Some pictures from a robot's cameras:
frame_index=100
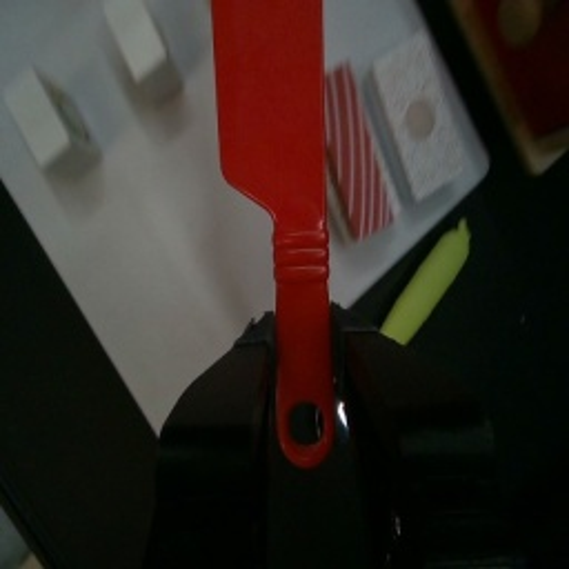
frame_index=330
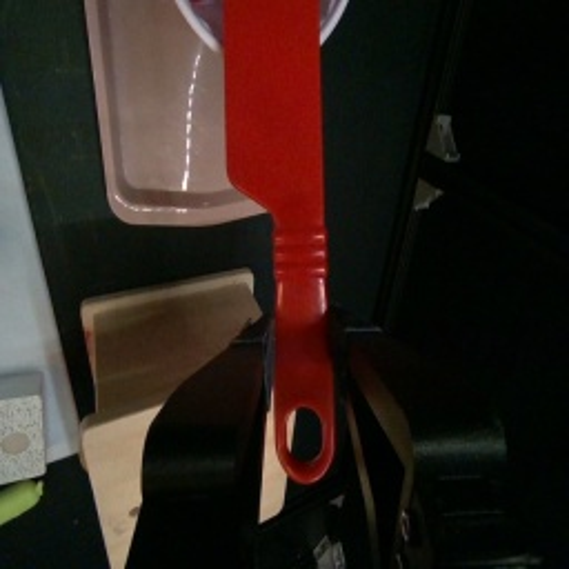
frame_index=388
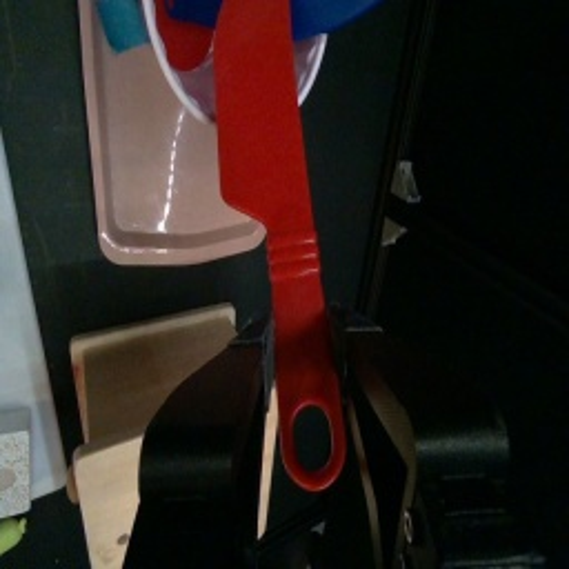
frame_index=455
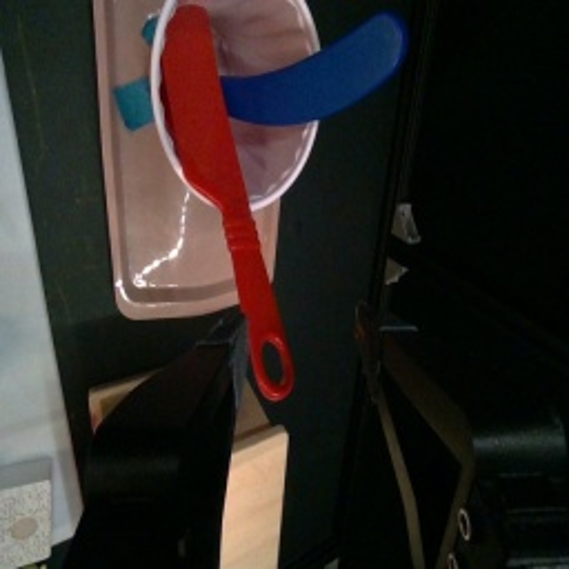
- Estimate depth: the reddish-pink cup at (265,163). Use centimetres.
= 24.0
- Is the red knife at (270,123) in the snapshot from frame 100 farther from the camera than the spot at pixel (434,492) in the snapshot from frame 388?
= yes
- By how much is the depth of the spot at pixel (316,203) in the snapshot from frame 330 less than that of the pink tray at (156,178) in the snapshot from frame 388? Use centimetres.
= 15.5
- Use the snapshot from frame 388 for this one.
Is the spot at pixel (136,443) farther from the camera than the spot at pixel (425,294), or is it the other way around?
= spot at pixel (425,294)
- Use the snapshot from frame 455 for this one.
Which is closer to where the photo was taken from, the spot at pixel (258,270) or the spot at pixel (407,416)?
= spot at pixel (407,416)
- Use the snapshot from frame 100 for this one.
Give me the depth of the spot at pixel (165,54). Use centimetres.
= 19.7
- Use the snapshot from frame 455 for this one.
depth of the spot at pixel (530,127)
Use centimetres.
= 29.6
